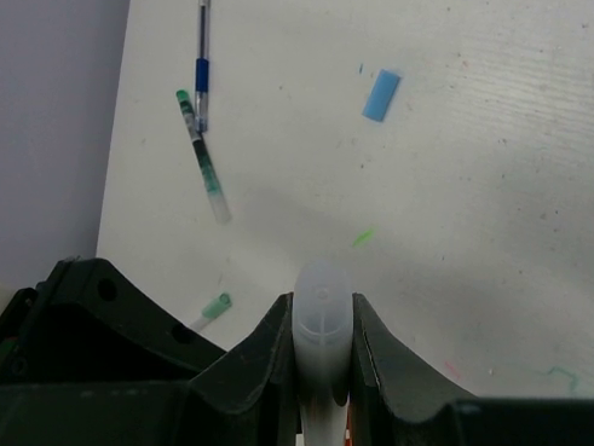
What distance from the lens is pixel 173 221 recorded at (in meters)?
0.479

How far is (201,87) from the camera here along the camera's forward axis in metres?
0.429

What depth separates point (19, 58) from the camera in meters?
0.528

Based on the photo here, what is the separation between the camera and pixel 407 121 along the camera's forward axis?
28.3 centimetres

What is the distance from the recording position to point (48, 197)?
0.604 m

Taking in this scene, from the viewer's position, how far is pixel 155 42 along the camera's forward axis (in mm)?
499

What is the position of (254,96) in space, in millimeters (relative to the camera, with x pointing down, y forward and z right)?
(-103, 386, -34)

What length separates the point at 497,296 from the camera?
246 mm

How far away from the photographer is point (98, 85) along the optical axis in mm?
589

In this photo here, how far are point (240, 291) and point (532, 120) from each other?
265 mm

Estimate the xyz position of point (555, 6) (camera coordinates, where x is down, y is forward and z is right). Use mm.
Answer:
(-105, 220, 126)

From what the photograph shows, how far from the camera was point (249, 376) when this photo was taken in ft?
0.283

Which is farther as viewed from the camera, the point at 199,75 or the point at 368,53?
the point at 199,75

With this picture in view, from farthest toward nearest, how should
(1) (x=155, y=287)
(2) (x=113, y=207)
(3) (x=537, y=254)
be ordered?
(2) (x=113, y=207)
(1) (x=155, y=287)
(3) (x=537, y=254)

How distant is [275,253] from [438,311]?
14.4 centimetres

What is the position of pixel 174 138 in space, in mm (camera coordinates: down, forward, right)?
(-83, 473, -119)

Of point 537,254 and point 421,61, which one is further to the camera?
point 421,61

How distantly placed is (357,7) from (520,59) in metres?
0.120

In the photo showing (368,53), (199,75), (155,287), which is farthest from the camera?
(155,287)

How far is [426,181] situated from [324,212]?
0.083 meters

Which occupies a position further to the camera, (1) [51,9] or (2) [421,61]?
(1) [51,9]

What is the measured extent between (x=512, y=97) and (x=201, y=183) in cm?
28.7

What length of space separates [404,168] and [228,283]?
0.657 feet
